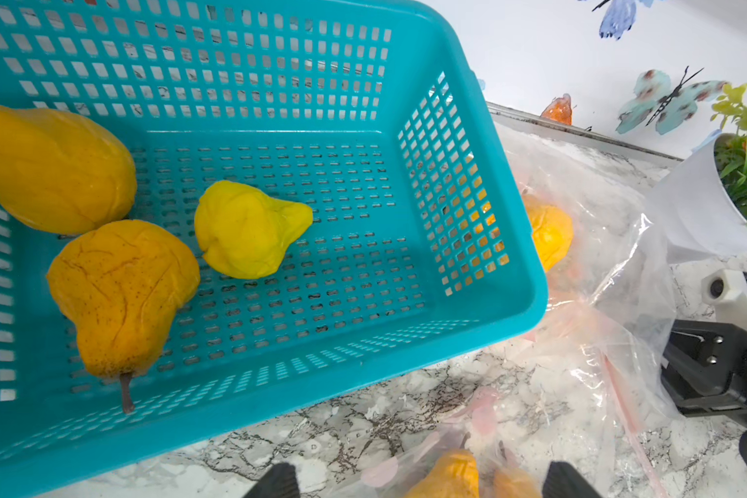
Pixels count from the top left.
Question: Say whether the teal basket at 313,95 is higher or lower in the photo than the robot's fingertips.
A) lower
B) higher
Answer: B)

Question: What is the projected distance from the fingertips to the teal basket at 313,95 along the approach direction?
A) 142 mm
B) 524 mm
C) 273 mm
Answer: C)

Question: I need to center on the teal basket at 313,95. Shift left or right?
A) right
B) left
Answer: B)

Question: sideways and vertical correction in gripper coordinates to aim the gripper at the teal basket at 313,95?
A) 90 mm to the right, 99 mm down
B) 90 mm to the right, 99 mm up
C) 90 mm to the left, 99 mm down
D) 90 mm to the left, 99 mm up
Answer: D)

